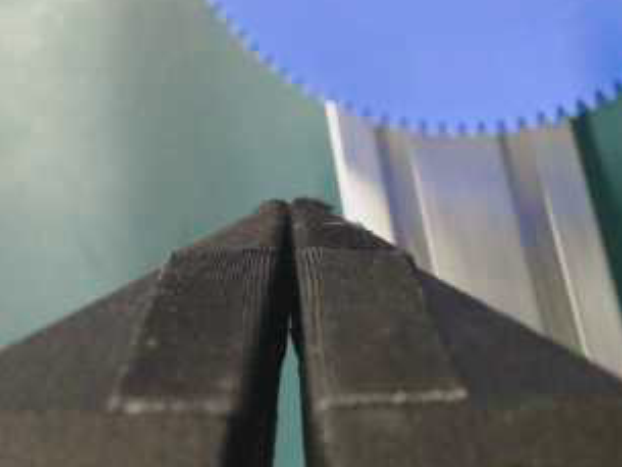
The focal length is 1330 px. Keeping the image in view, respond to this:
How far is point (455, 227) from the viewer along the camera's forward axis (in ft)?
1.064

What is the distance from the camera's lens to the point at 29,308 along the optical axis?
347 mm

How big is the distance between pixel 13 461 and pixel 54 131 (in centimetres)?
29.7

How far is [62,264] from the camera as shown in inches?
13.86

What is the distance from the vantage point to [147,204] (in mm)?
357

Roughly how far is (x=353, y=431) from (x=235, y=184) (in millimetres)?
274

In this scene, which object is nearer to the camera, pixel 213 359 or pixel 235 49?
pixel 213 359

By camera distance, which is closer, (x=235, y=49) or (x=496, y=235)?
(x=496, y=235)

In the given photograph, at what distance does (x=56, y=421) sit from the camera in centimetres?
8.5

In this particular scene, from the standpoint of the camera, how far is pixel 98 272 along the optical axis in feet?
1.147

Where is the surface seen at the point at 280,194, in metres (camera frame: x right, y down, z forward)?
(-0.008, -0.010, 0.353)

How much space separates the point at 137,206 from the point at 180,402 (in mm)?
272

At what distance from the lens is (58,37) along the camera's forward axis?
1.266ft

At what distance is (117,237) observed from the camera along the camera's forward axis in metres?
0.354

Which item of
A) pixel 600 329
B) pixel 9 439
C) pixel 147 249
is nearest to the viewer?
pixel 9 439

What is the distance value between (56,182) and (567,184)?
0.454 feet

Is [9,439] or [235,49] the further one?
[235,49]

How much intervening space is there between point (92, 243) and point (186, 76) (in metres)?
0.056

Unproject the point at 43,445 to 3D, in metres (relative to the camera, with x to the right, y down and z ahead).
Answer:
(-0.017, 0.013, 0.083)

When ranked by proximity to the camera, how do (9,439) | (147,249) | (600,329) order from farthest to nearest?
(147,249) → (600,329) → (9,439)

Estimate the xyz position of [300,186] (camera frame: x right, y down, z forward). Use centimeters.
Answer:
(-0.3, -1.3, 35.4)

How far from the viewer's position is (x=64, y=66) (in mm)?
381
